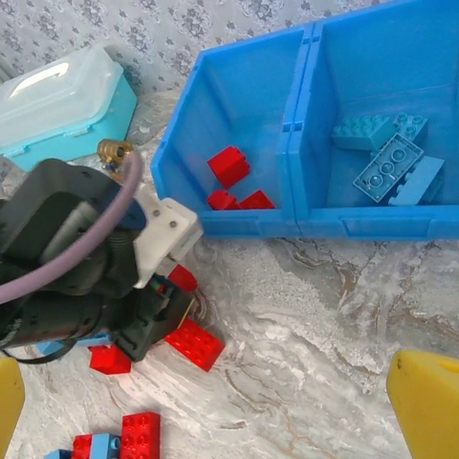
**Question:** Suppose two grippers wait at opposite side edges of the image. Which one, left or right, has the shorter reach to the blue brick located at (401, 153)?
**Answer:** right

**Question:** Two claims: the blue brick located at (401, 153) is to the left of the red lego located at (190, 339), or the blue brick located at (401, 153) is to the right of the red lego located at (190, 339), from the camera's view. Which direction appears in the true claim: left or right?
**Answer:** right

